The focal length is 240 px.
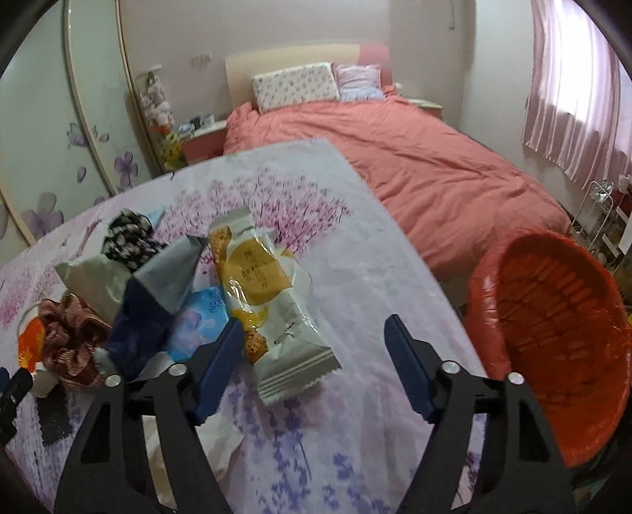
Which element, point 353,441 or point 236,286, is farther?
point 236,286

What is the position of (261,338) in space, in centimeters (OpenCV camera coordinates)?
(-2.9, 4.2, 12.3)

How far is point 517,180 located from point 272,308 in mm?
1162

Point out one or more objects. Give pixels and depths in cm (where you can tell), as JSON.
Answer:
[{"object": "basket", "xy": [553, 336]}, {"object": "snack wrapper", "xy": [273, 305], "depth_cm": 13.5}]

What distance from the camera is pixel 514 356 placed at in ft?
0.950

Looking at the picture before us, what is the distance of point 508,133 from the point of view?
168.3 cm

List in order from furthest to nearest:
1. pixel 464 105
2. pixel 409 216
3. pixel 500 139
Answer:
1. pixel 464 105
2. pixel 500 139
3. pixel 409 216

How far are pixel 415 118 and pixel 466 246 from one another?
1.232 m

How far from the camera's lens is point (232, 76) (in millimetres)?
1509

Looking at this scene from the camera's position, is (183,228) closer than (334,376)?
No

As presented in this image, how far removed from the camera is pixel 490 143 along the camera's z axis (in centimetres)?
198.2

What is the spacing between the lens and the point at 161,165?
189.5 centimetres

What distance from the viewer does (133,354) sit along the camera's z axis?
0.108 metres

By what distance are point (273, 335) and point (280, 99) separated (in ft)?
6.367

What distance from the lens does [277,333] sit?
0.401 feet

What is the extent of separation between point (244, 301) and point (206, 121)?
6.959ft

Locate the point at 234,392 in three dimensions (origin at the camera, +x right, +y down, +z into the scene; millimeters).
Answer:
(-49, 81, 126)

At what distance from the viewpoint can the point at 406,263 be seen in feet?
0.603
